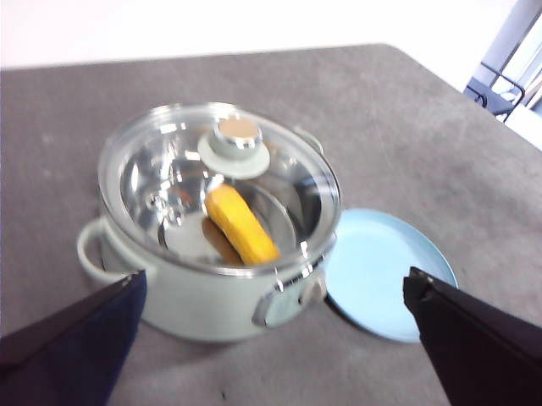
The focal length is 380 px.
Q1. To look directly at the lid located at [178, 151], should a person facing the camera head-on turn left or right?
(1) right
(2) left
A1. 1

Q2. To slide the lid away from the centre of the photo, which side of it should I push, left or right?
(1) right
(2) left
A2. 1

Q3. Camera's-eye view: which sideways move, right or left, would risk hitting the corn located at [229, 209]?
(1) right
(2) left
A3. 2

